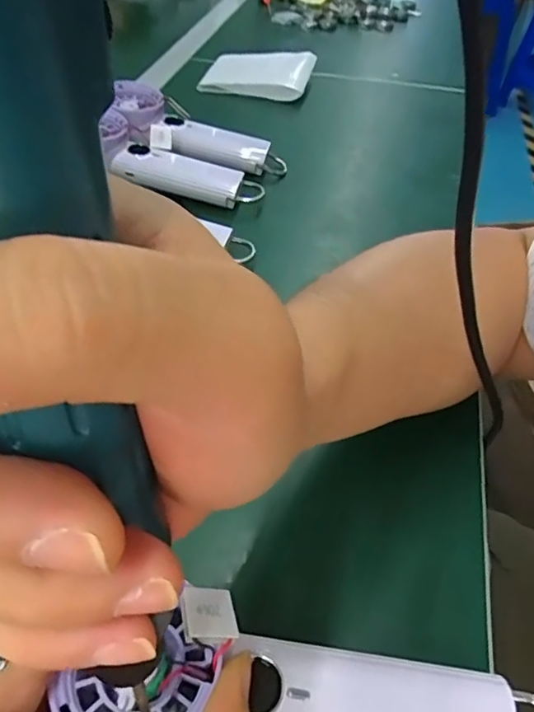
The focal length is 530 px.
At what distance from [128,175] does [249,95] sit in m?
0.284

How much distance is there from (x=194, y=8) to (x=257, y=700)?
1602 millimetres

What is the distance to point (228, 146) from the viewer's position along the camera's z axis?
54.4cm

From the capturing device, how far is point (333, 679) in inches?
8.14

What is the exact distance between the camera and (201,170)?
49.6 centimetres

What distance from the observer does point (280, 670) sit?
0.208m

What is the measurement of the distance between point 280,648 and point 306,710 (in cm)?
2.4

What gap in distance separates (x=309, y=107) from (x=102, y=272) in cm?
71.2

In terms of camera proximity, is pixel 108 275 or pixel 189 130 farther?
pixel 189 130

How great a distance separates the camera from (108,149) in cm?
48.1

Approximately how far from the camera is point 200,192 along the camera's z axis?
49.6 cm

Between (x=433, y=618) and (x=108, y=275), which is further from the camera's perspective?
(x=433, y=618)

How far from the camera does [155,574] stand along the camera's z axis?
0.322ft

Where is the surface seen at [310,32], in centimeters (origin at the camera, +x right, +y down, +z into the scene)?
(7.2, -54.2, 88.3)

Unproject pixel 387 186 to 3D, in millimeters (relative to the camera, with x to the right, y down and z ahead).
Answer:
(132, -186, 578)

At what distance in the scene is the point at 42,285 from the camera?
0.062 m

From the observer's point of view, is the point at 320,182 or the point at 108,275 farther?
the point at 320,182

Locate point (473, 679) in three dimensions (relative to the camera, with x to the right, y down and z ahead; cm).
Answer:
(8.2, 12.9, 21.0)

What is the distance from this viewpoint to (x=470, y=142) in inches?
5.64

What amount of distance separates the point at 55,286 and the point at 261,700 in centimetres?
19.6

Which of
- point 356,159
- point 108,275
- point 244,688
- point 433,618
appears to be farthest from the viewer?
point 356,159

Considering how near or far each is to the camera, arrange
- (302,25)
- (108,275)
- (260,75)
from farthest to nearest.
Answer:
(302,25) → (260,75) → (108,275)

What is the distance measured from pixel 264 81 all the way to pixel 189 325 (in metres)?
0.699
